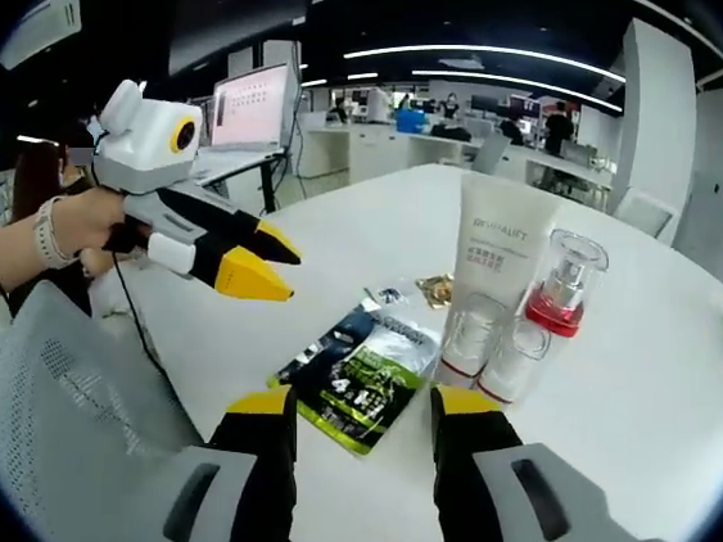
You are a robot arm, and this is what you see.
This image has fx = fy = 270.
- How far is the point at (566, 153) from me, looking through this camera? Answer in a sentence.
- Measured from the camera, the point at (566, 153) is 2.434 m away.
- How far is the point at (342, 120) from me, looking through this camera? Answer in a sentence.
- Measured from the camera, the point at (342, 120) is 3.511 m away.
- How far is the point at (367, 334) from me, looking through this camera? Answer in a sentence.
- Measured from the camera, the point at (367, 334) is 0.288 m away.
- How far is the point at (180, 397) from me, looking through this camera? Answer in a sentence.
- Measured from the camera, the point at (180, 397) is 0.207 m away.
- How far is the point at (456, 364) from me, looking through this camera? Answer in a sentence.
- Measured from the camera, the point at (456, 364) is 0.154 m away.
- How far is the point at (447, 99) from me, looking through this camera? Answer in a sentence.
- Measured from the camera, the point at (447, 99) is 3.961 m away.
